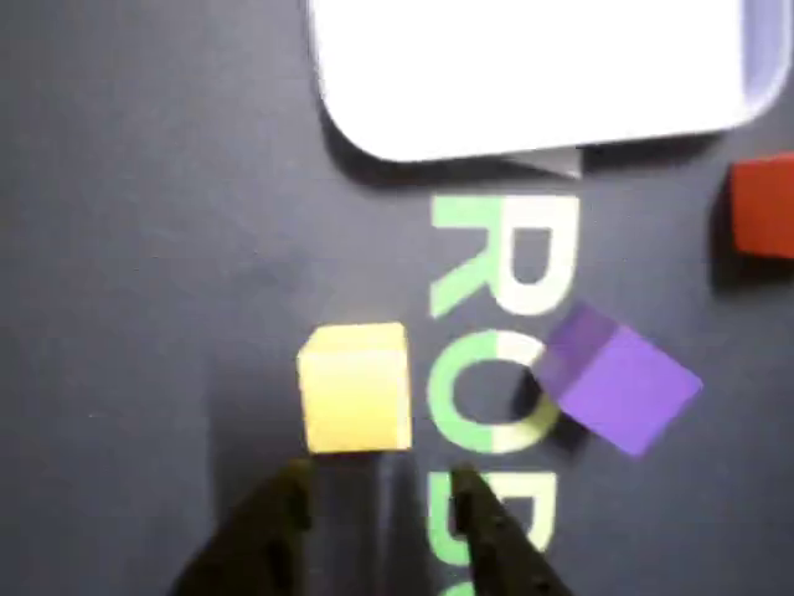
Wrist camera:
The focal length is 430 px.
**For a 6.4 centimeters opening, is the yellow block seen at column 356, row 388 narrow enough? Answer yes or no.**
Yes

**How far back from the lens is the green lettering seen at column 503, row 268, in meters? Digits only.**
0.141

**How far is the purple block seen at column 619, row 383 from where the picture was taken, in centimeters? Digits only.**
11.7

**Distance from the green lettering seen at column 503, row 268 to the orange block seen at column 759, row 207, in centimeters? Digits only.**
7.7

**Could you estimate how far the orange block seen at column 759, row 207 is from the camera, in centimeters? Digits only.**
12.8

